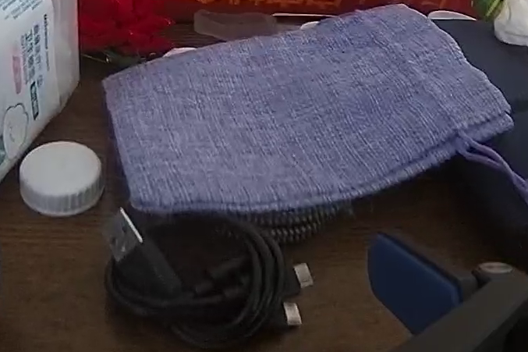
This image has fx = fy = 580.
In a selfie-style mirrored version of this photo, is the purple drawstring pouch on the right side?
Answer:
no
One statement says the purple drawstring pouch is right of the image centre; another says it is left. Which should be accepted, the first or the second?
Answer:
the first
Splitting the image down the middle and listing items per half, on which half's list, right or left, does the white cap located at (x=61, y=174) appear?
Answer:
left
